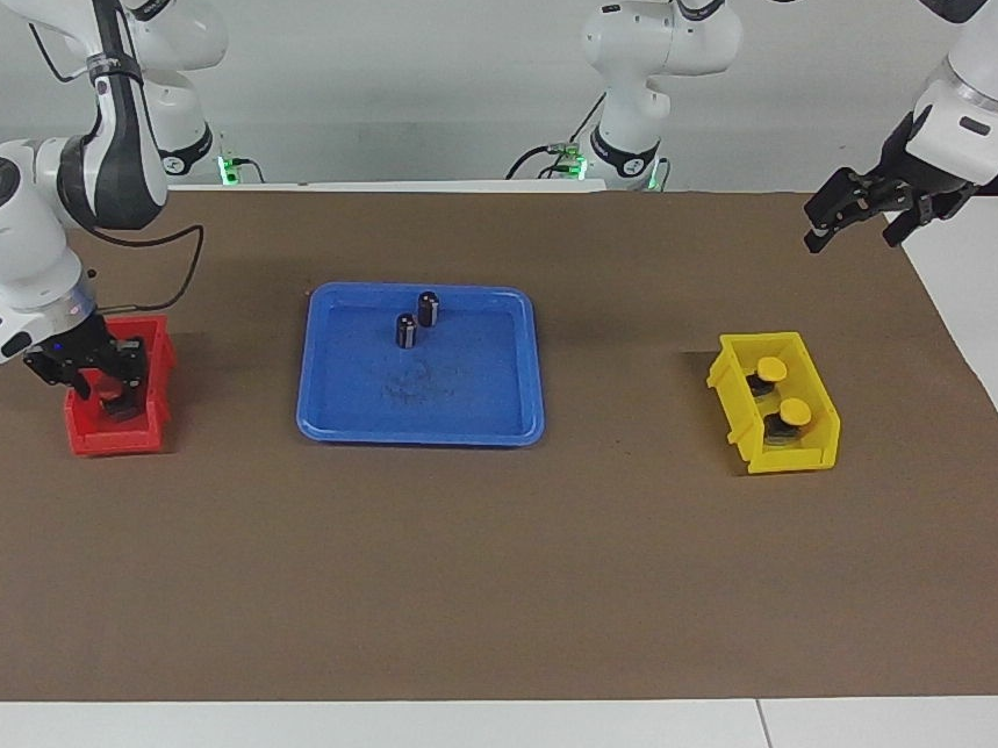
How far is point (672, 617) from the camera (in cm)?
84.0
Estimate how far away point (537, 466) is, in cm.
94.9
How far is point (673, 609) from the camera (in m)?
0.844
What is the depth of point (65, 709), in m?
0.772
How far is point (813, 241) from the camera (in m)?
0.724
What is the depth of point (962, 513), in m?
0.923
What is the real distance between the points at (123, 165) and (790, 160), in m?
1.952
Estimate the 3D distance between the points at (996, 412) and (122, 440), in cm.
121.0
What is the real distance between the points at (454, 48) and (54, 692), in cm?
152.6
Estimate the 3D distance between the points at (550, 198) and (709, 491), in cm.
56.0
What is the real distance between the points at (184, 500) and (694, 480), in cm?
66.4
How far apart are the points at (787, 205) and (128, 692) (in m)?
1.242
